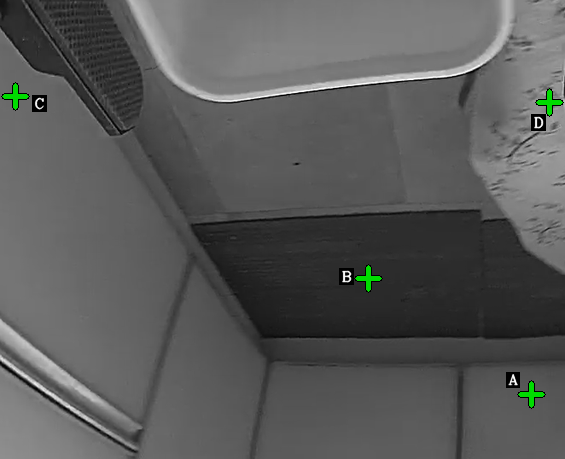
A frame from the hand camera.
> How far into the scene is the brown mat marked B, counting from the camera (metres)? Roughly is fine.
0.93 m from the camera.
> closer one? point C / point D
It looks like point D is nearer.
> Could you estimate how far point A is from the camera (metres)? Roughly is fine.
Estimated at 0.88 m.
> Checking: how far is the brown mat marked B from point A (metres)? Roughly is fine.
roughly 0.39 m
